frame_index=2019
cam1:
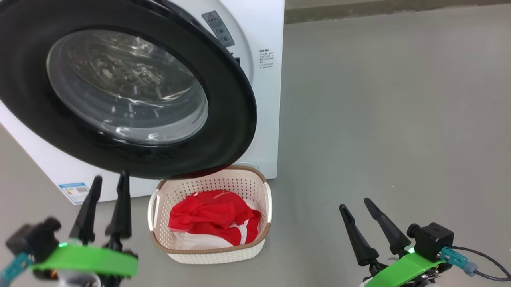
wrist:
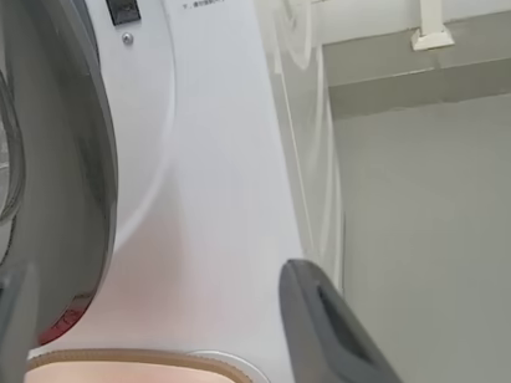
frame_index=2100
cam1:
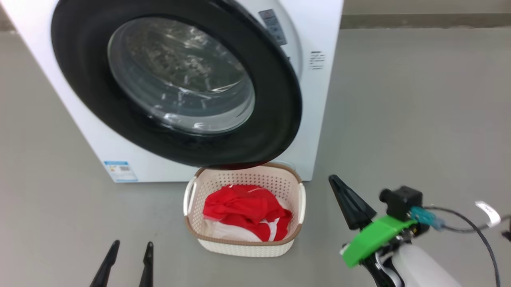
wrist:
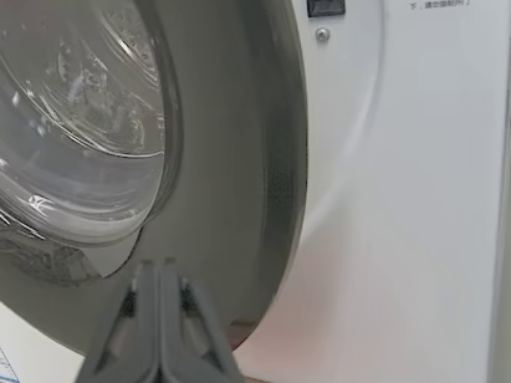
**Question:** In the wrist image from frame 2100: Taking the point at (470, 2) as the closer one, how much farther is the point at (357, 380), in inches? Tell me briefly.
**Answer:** It's 6.8 inches deeper.

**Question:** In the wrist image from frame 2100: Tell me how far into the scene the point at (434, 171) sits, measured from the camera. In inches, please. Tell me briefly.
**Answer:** Estimated at 15.3 inches.

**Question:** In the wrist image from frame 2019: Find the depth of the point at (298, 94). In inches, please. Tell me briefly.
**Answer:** Around 21.4 inches.

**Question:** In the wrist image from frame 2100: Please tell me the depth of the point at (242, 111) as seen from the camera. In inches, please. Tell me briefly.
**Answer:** The point at (242, 111) sits about 11.6 inches away.

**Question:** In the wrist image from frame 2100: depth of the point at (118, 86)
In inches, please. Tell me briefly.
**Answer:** About 18.7 inches.

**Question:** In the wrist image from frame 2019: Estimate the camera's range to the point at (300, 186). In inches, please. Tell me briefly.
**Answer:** I'd say 19.7 inches.

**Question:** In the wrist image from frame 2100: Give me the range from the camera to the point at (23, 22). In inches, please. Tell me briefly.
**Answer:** Looks like 18.5 inches.

